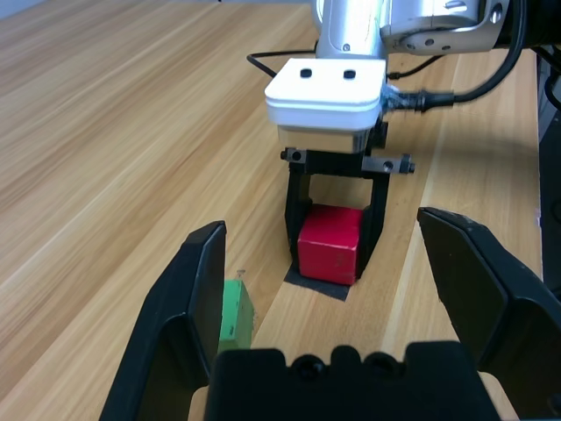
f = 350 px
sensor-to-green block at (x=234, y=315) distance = 0.201 m
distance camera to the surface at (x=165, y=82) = 0.493 m
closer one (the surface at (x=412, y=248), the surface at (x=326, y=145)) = The surface at (x=326, y=145)
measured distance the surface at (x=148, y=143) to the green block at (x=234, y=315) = 0.273 m
